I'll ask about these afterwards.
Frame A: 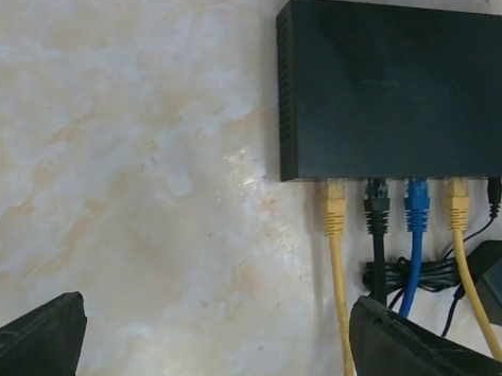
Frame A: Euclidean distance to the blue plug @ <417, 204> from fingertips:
19.0cm.
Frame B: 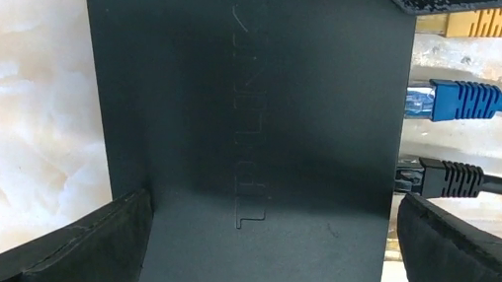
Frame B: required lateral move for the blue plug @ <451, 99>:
Right.
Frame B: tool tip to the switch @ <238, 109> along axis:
1.7cm.
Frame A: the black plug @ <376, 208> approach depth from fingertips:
11.5cm.
